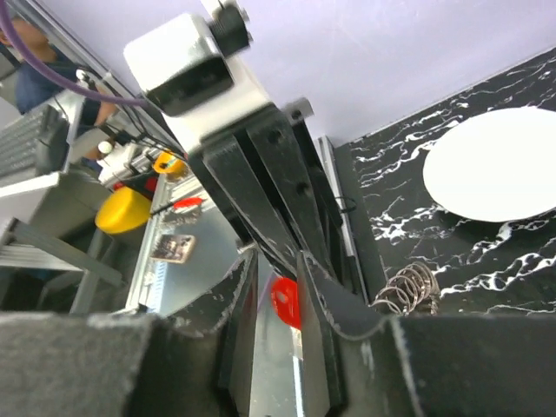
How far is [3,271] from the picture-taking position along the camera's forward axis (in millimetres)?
2195

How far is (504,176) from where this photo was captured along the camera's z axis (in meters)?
0.503

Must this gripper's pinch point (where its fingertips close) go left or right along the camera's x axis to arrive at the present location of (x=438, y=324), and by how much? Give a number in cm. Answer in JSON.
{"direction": "right", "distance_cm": 1.8}

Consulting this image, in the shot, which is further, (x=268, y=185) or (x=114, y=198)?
(x=114, y=198)

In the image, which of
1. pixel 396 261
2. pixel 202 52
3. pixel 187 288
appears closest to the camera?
pixel 202 52

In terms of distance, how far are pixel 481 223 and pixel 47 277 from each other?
9.227 feet

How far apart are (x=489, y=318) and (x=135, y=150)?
147.6 centimetres

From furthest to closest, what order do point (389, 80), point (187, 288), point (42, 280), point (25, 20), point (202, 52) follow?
point (42, 280) → point (187, 288) → point (389, 80) → point (25, 20) → point (202, 52)

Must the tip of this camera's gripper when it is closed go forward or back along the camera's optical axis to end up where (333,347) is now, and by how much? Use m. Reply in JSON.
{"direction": "back", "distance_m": 0.080}

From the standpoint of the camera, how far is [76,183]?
8.782ft

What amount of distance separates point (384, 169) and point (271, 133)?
0.509 meters

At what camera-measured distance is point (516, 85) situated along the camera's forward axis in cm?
59.4

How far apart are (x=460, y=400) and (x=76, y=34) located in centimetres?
76.0

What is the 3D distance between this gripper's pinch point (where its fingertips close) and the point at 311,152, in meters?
0.072

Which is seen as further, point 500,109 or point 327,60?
point 327,60

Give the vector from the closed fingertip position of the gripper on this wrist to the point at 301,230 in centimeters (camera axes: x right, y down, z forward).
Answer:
(1.2, -1.0, 3.3)

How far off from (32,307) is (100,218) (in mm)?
741

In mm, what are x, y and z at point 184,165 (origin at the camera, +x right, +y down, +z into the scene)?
(-307, -148, 1078)

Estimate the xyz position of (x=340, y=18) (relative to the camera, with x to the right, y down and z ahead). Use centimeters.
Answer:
(10.6, -34.9, 60.8)

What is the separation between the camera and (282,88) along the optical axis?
0.706 metres

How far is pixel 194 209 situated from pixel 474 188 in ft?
2.176

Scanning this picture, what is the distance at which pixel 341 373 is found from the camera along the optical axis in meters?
0.061

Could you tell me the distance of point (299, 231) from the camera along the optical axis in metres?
0.183

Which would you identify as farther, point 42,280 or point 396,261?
point 42,280

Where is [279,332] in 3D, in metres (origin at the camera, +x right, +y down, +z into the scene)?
(-0.004, 0.201, 0.567)

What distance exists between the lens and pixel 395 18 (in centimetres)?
61.2

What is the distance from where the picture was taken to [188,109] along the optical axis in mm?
182
